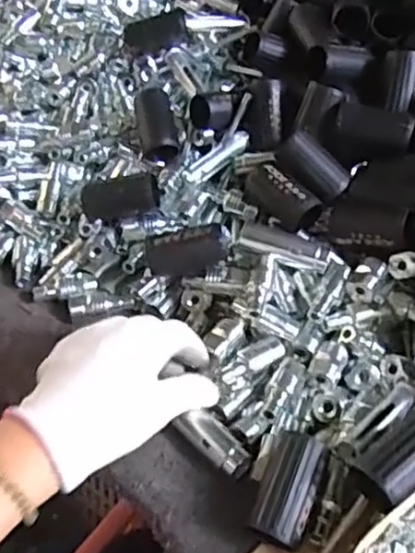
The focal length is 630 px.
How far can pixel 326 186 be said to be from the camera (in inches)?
20.09

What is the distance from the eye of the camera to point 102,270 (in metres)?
0.533

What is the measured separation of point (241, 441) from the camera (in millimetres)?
429

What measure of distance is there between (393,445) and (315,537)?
0.075m

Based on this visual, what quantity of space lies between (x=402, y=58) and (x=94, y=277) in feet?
1.070

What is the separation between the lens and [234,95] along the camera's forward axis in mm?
559

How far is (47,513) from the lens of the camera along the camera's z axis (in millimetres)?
682

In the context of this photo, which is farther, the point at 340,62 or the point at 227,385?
the point at 340,62

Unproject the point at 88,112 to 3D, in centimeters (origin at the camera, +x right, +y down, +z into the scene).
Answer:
(-11.8, -16.2, 60.2)

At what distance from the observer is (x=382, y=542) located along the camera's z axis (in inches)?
13.92

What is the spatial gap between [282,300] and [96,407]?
0.174 meters

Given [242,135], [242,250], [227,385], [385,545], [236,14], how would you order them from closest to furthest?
[385,545] → [227,385] → [242,250] → [242,135] → [236,14]

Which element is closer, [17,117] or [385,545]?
[385,545]

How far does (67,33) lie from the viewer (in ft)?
2.165

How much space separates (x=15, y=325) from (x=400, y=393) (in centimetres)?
29.2

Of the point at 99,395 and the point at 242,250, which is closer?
the point at 99,395

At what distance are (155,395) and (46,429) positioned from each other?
0.075 metres

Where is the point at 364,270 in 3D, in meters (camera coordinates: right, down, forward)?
(0.118, -0.005, 0.479)

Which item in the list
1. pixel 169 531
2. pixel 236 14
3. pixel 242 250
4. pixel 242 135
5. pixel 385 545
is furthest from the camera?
pixel 236 14

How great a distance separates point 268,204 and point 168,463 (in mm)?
216

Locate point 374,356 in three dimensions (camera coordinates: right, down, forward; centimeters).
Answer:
(12.5, 5.9, 47.9)

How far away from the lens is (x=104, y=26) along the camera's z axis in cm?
66.0

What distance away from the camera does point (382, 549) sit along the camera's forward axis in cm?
35.1
